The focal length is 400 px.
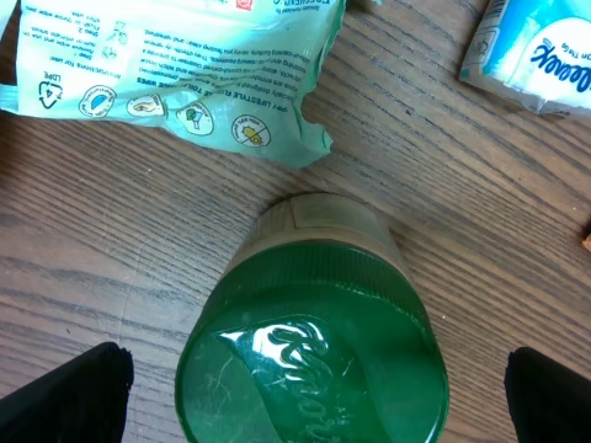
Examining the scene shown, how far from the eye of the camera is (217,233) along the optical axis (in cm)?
17.5

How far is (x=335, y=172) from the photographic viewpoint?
164mm

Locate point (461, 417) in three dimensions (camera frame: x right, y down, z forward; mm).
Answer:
(83, 98, 193)

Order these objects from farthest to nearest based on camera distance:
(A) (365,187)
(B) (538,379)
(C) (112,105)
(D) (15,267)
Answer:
(D) (15,267) → (A) (365,187) → (C) (112,105) → (B) (538,379)

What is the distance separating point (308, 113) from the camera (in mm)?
158

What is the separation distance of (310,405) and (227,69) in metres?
0.10

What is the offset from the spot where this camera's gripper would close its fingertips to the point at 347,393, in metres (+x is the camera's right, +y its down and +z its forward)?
(0.005, 0.006, -0.002)

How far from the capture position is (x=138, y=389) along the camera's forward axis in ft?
0.66

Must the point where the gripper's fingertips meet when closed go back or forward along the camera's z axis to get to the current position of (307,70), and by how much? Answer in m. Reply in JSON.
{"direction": "forward", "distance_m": 0.025}

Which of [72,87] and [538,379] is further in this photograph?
[72,87]

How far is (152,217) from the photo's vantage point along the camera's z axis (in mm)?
176

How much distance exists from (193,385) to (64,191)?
0.392 ft

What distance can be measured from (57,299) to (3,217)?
0.139 feet

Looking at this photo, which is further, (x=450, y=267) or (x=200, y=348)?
(x=450, y=267)

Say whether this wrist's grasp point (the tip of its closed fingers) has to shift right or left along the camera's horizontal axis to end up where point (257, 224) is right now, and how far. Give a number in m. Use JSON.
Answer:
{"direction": "left", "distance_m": 0.021}

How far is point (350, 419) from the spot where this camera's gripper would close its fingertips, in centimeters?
1.4

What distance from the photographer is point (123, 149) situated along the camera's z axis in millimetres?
168

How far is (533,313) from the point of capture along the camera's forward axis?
174 millimetres

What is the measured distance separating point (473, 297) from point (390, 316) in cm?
10.6

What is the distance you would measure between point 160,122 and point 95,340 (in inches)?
4.60

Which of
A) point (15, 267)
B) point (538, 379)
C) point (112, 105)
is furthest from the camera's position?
point (15, 267)

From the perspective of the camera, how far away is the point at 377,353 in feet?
0.29

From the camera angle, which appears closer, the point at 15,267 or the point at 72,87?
the point at 72,87

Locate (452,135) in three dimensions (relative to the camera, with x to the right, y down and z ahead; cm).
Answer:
(6.3, -3.4, 15.6)

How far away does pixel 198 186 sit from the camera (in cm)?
17.0

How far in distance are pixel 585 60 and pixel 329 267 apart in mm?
111

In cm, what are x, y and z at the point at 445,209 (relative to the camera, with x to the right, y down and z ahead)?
(6.3, -0.5, 16.4)
